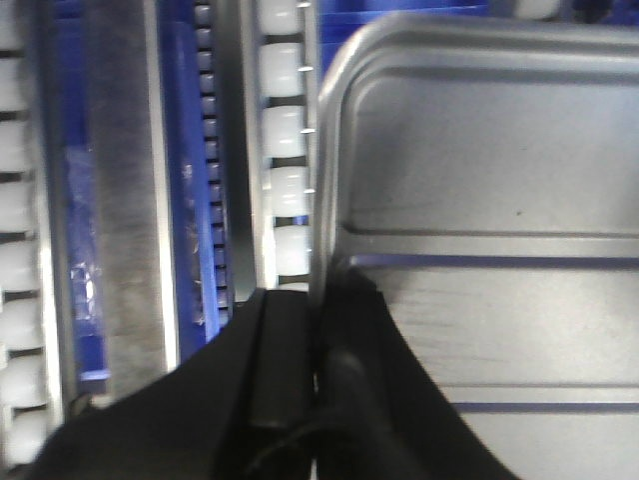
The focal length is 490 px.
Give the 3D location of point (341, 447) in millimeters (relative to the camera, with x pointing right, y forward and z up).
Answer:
(4, 65, -30)

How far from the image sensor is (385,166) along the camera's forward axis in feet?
0.403

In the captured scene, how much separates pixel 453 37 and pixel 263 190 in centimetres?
16.7

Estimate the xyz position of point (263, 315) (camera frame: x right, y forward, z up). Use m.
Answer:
(-0.009, 0.101, -0.020)

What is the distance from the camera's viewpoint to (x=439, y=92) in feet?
0.390

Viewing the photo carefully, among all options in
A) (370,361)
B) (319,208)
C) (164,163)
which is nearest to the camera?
(370,361)

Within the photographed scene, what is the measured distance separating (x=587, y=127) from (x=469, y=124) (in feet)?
0.099

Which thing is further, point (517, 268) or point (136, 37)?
point (136, 37)

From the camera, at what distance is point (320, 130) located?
0.383ft

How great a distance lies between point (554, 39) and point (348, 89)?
0.157 ft

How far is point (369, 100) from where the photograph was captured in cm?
11.8

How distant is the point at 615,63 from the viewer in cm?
11.7

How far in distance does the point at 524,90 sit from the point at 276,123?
0.554 ft

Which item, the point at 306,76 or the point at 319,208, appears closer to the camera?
the point at 319,208

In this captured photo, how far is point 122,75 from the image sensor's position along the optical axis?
255 millimetres

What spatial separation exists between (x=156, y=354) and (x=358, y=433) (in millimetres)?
212

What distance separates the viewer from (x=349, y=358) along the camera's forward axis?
8.3cm

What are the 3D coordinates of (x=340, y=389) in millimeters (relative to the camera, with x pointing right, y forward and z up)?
(5, 74, -26)

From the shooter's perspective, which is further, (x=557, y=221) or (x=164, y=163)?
(x=164, y=163)

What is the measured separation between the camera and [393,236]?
127mm

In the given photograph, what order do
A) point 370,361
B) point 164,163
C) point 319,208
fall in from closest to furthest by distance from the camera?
point 370,361 → point 319,208 → point 164,163

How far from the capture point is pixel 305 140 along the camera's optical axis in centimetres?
27.3

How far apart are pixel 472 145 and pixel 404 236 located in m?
0.028
